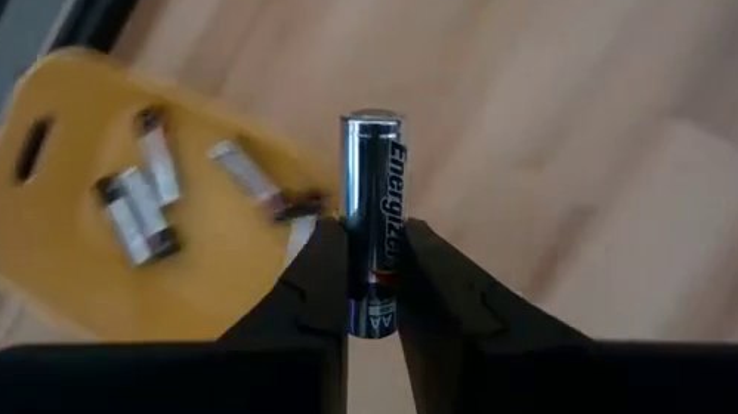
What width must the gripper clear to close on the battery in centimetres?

~1.2cm.

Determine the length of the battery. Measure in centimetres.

~4.6cm.

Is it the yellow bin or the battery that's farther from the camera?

The yellow bin.

